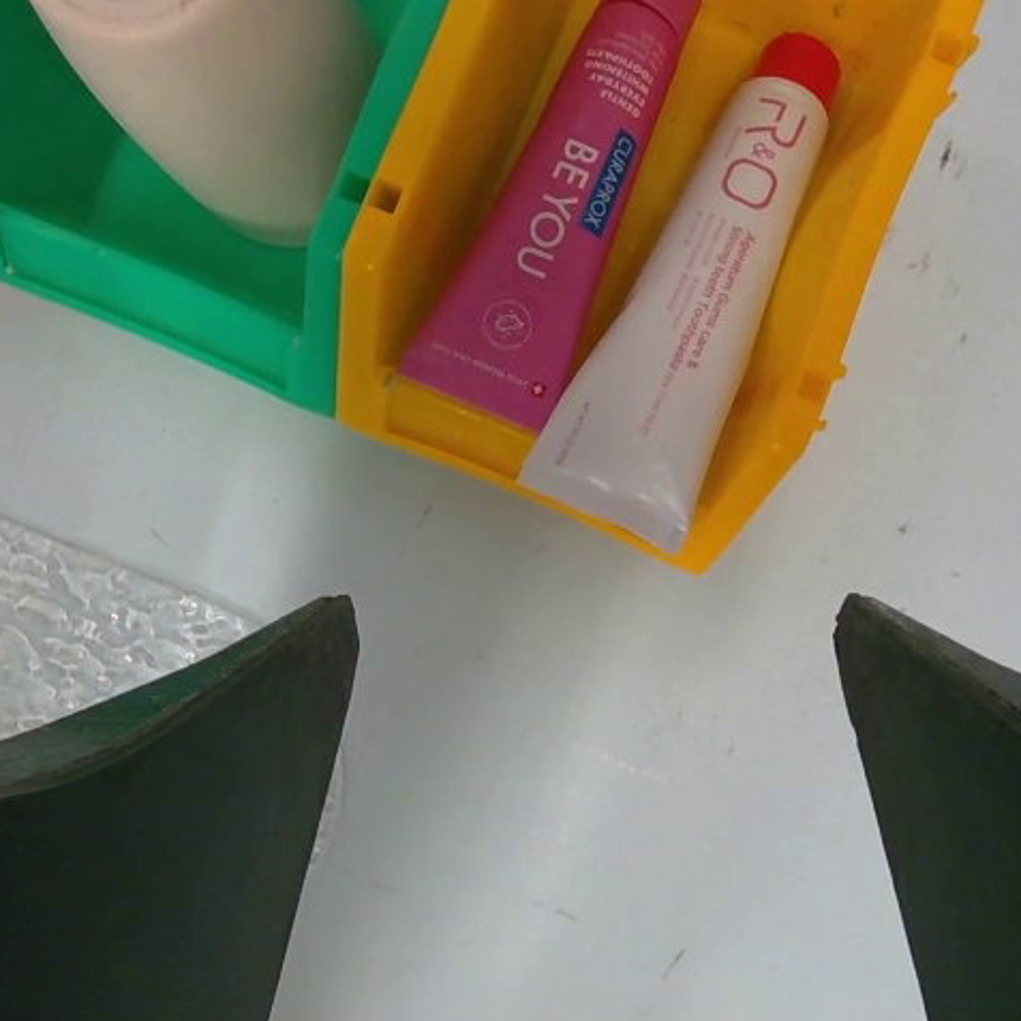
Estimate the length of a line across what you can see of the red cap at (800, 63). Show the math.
Real size ≈ 2.5 cm
Edges: (766, 48), (840, 81)
Size in the image = √((840 − 766)² + (81 − 48)²) = 81 px
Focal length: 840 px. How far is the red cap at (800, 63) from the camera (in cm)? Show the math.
Depth = focal length × real size / size in the image = 840 × 2.5 / 81 = 25.9 cm
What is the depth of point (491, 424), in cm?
23.5
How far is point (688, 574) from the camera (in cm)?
28.3
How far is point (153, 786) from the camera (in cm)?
8.3
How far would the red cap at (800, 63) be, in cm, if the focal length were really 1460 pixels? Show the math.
Depth = focal length × real size / size in the image = 1460 × 2.5 / 81 = 45.1 cm
